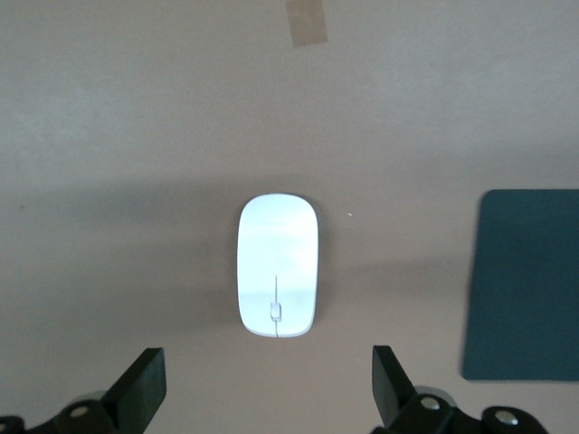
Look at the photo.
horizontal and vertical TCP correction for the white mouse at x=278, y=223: right by 0 millimeters and up by 52 millimeters
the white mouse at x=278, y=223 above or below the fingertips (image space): above
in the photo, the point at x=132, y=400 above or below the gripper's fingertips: below
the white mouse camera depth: 251 millimeters
